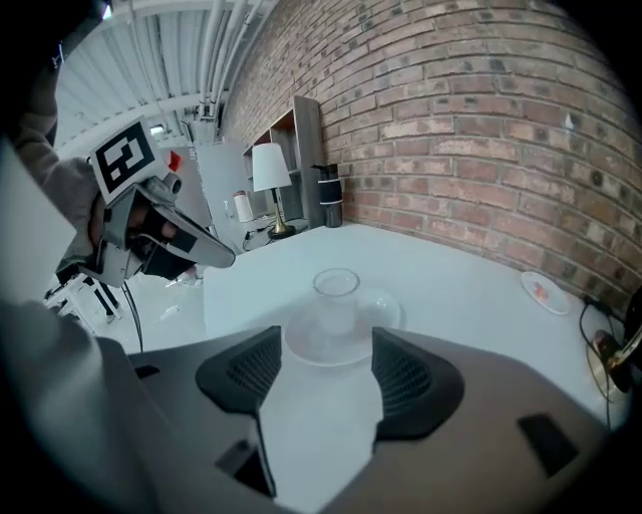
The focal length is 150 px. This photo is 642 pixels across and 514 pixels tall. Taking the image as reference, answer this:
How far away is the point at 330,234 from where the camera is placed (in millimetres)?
557

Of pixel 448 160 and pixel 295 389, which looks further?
pixel 448 160

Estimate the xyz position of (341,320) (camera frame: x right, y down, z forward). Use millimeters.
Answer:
(20, 81, 180)

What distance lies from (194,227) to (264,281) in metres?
0.223

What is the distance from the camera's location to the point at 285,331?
0.641 feet

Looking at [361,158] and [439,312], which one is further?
[361,158]

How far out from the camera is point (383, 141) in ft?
1.354

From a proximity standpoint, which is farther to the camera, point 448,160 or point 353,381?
point 448,160

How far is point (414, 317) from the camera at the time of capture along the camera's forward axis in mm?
208

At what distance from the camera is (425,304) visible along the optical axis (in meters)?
0.226

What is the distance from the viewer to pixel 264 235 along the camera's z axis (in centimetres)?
68.8

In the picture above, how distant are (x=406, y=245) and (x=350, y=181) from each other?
1.149 feet

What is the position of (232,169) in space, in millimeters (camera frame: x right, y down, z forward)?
(-979, -907, 1317)

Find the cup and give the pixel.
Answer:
(335,289)

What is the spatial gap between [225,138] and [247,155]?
72.36 inches

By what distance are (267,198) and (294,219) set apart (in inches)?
22.41

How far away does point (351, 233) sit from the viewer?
1.797ft

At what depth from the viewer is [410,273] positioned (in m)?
0.306
